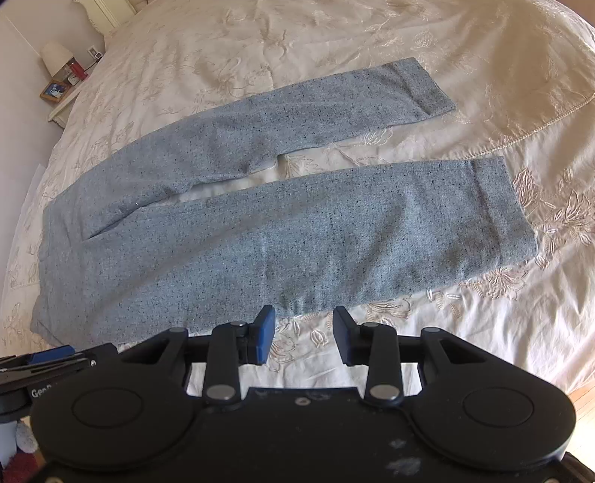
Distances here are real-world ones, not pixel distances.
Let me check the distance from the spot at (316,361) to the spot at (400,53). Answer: 50.1 centimetres
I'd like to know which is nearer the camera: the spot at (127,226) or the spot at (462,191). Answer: The spot at (462,191)
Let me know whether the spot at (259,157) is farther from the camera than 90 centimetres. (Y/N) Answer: N
